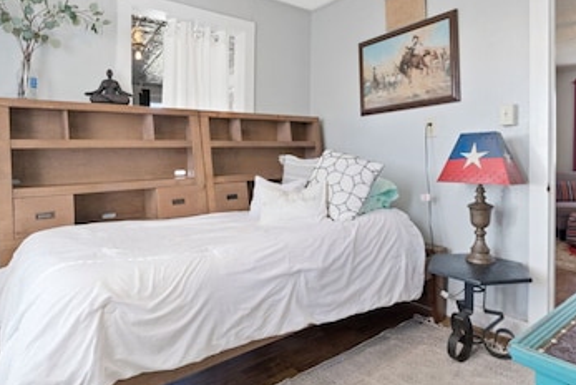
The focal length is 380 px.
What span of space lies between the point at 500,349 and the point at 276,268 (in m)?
1.40

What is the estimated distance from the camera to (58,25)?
2445mm

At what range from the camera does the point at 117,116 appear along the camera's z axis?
2736mm

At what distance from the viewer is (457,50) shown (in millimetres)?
2393

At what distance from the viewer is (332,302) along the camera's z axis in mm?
1987

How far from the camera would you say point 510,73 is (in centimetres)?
215

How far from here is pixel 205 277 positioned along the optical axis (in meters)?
1.56

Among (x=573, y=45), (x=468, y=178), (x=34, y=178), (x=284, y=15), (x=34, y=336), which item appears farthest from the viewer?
(x=573, y=45)

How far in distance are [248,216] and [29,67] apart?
1600 millimetres

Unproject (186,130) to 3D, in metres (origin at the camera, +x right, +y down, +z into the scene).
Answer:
(-0.75, -0.49, 2.92)

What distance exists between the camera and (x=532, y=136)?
206 cm

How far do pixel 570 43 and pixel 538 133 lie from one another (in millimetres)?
3375

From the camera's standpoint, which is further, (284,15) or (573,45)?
(573,45)

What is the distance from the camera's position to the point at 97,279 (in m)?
1.34

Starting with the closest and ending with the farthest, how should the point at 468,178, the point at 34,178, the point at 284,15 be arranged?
the point at 468,178, the point at 34,178, the point at 284,15

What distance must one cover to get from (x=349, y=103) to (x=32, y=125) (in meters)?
2.27

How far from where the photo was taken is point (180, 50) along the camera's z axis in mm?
2883

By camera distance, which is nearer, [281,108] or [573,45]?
[281,108]

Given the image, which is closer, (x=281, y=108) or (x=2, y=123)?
(x=2, y=123)

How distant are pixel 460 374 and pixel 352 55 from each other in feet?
8.03

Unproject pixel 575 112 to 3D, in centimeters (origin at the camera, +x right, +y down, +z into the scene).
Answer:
(439, -124, 540)

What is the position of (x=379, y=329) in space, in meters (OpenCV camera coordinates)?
(0.59, 0.85, 2.45)

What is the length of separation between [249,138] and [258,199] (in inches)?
34.7
